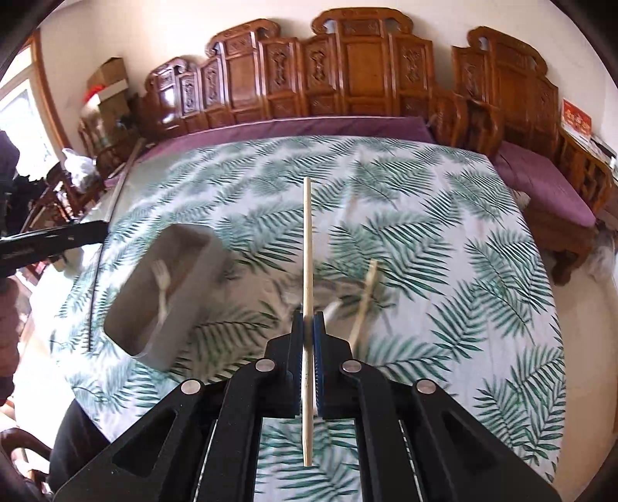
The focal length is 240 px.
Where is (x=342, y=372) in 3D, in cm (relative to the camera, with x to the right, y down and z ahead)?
(1.2, 3.9, 7.7)

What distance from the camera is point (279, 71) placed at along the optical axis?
39.38 inches

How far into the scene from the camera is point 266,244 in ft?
1.161

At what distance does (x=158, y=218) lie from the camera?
0.466 metres

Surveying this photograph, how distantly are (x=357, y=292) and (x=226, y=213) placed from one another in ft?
0.939

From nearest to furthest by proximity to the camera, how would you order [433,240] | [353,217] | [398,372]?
[398,372], [433,240], [353,217]

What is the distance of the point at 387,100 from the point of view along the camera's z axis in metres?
0.944

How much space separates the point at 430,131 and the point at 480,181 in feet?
1.967

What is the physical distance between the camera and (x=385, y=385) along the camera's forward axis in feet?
0.222

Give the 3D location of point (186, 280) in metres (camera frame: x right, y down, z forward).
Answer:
(-0.144, 0.023, 0.256)

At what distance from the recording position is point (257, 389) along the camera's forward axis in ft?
0.220

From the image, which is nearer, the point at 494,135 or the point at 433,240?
the point at 433,240

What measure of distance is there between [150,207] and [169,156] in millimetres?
393

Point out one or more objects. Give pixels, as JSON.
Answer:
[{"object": "pale chopstick", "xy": [307, 247]}]

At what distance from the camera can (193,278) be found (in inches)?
10.57

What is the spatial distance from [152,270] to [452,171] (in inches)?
24.11

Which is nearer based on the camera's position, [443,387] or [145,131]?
[443,387]

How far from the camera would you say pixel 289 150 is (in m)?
0.565
